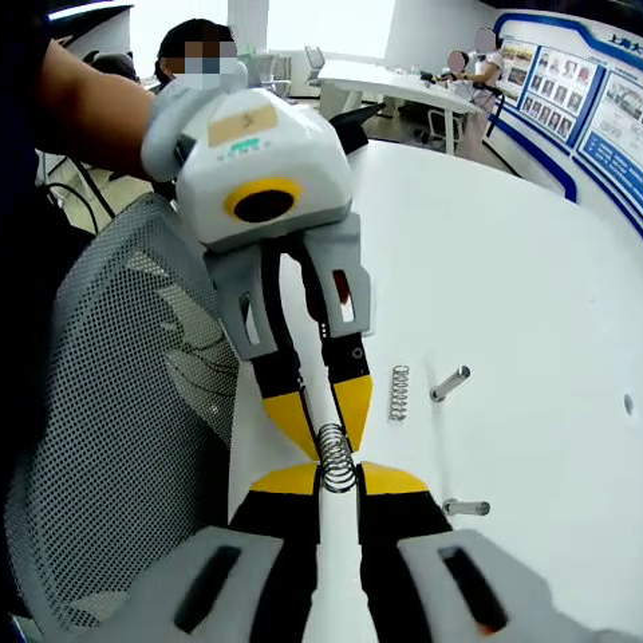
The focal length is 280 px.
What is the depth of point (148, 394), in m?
0.180
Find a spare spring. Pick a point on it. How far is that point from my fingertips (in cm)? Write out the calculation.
Where the fingertips would meet: pixel (348, 459), depth: about 12.5 cm
Spare spring: pixel (399, 391), depth: about 25.9 cm
Ahead = object depth - fingertip depth = 25.9 - 12.5 = 13.4 cm
Right of the fingertips: about 5.3 cm
Down from the fingertips: about -0.4 cm
Straight-line distance = sqrt(ahead^2 + right^2 + down^2) = sqrt(13.4^2 + 5.3^2 + (-0.4)^2) = 14.4 cm
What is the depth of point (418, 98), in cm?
138.9
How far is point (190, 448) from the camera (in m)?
0.209
